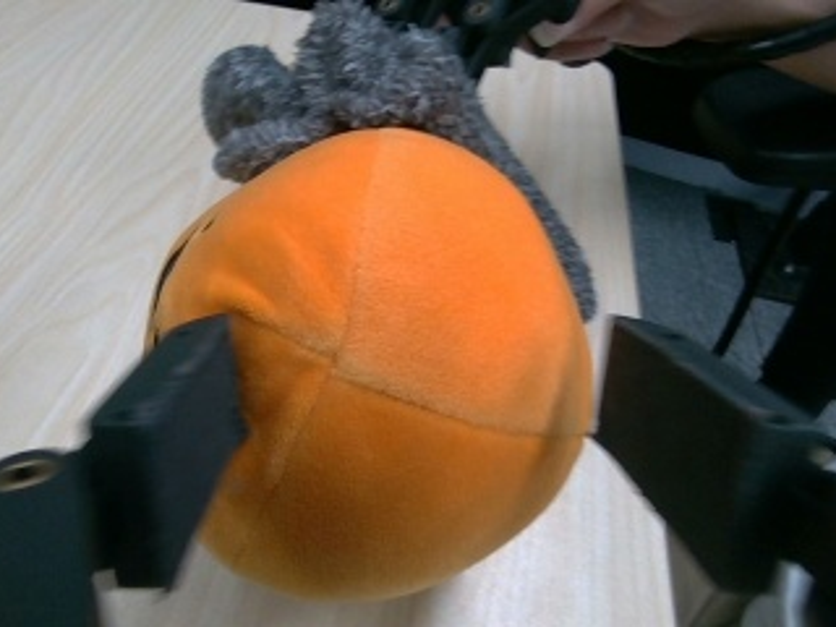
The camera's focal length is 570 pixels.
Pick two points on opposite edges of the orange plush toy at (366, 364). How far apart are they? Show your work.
Real span ≈ 6.2 cm
Edges: (240, 398), (579, 308)
Span in pixels = √((579 − 240)² + (398 − 308)²) = 351 px
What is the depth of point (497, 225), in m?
0.095
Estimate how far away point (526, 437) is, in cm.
9.2
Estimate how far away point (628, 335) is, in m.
0.096
